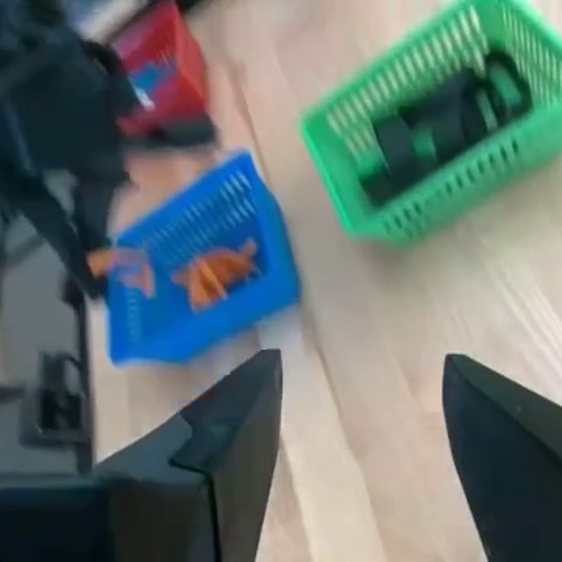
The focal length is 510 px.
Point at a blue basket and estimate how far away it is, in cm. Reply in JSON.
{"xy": [220, 213], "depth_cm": 40.9}
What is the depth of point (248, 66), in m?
0.502
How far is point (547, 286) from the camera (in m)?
0.284
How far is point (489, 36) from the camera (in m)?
0.330
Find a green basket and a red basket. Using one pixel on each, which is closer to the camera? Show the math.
Green basket: pixel (444, 47), depth ≈ 33.2 cm
Red basket: pixel (155, 39), depth ≈ 53.5 cm
Comparison: 33.2 < 53.5
Closer to the camera: green basket
